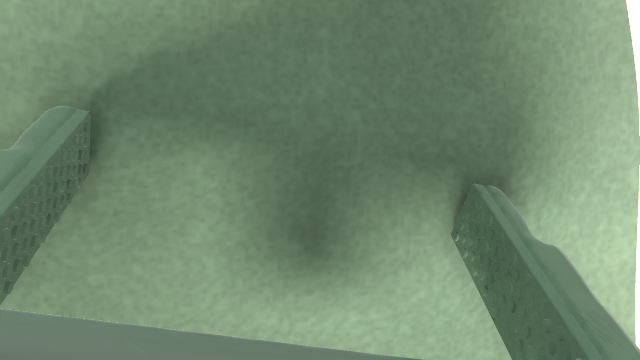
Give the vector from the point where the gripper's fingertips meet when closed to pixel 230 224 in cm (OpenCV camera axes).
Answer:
(-1.7, 1.4, 0.1)

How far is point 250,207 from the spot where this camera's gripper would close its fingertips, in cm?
1.4

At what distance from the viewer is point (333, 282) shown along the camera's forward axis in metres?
0.159

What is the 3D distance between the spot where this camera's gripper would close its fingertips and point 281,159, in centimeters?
0.8

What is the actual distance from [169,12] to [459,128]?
97 mm

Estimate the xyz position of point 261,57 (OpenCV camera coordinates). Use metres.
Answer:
(-0.018, -0.037, 0.157)

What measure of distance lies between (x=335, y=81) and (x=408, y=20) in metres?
0.031

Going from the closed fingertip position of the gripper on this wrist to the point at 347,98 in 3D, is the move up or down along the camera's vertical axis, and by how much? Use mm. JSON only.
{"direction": "up", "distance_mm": 25}

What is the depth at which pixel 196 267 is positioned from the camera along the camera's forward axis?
0.152m

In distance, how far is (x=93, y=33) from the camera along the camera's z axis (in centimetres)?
14.8

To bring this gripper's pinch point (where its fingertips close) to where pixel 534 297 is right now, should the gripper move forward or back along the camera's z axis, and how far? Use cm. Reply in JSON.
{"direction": "back", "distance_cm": 3.5}

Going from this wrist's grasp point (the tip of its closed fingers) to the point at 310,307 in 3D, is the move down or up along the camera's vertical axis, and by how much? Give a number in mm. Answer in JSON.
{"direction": "down", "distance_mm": 39}

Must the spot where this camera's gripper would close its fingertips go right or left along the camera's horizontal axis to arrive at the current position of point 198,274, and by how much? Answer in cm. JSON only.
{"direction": "left", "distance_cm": 2.6}

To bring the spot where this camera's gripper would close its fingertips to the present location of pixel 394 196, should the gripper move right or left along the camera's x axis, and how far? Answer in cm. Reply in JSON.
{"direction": "right", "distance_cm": 3.3}

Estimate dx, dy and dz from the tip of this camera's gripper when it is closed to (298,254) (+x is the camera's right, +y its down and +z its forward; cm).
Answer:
(0.3, 2.3, 0.5)

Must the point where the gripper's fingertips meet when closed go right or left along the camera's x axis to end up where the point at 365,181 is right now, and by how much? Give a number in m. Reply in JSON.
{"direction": "right", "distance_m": 0.024}

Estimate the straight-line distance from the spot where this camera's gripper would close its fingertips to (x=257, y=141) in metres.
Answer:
0.015

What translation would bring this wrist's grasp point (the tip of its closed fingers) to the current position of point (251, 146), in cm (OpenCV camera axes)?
(-1.1, -1.0, 0.3)

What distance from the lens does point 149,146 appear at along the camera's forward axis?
0.151 meters

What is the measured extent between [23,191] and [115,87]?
5.6 centimetres
